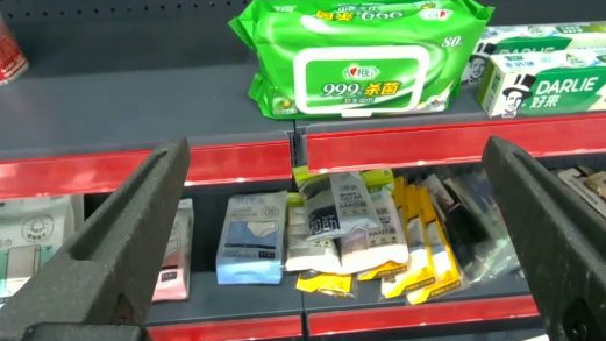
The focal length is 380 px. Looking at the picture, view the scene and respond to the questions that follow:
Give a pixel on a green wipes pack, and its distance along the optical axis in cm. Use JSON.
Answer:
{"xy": [355, 52], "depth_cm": 26.8}

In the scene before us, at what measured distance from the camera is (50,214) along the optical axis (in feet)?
2.27

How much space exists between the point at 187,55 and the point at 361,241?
0.41m

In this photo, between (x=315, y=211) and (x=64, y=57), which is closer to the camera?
(x=64, y=57)

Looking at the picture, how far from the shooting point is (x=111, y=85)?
0.41 metres

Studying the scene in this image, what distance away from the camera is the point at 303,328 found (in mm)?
665

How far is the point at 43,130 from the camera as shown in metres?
0.36

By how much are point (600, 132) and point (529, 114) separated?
63mm

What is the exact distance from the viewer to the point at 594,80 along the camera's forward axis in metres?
0.29

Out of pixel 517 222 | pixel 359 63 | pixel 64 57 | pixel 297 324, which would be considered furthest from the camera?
pixel 297 324

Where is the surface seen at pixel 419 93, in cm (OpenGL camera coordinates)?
(9.0, 5.9, -29.2)

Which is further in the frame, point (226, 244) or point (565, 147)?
point (226, 244)

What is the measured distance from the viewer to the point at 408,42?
263 millimetres

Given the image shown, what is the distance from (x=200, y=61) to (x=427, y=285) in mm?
491

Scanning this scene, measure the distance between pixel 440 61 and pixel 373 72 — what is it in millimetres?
47

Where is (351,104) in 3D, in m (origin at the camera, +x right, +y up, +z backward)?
(0.039, 0.053, -0.301)

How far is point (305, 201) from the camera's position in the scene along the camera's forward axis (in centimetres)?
71.7

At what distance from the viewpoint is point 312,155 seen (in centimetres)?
31.2
